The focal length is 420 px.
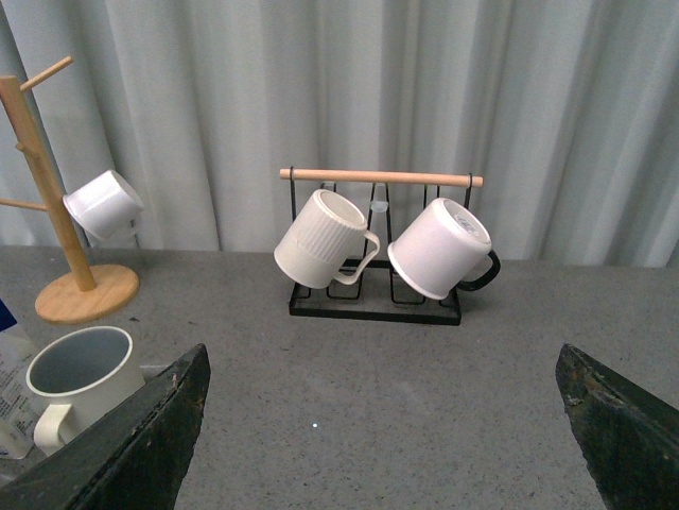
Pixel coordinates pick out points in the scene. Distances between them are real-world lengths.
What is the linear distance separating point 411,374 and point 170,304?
0.339m

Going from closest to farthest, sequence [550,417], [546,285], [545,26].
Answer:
[550,417], [545,26], [546,285]

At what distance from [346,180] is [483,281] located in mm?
209

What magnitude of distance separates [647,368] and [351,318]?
0.348 metres

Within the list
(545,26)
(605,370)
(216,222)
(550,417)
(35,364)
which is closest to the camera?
(605,370)

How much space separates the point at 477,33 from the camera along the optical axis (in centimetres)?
53.0

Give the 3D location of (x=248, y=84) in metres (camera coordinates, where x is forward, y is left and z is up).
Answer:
(0.566, 0.123, 0.236)

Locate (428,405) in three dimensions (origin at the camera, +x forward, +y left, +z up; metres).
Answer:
(0.433, -0.090, -0.149)

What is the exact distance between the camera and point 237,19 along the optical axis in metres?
0.525

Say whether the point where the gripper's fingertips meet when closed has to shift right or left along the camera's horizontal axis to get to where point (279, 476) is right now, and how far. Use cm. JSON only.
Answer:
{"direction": "left", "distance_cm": 6.1}

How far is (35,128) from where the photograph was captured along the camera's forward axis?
47.0 centimetres

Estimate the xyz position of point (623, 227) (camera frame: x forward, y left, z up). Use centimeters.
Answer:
(66.4, -44.8, 5.1)

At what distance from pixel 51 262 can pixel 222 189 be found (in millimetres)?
303

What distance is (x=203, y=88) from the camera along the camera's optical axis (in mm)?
587

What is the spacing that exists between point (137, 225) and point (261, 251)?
206mm

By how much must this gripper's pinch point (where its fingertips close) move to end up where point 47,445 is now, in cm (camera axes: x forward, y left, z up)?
(21.4, 22.8, -11.7)

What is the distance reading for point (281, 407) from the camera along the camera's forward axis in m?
0.431

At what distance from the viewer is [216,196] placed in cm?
67.3

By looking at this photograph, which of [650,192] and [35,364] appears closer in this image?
[35,364]

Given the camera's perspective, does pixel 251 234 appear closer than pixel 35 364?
No

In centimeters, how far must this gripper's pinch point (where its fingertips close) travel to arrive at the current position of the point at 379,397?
36.3

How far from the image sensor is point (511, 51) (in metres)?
0.567

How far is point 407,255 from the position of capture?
1.599ft

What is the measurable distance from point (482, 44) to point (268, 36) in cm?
27.3

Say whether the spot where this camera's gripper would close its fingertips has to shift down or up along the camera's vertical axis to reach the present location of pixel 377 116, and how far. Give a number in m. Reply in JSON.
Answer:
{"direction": "up", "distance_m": 0.222}

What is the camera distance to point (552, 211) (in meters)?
0.678
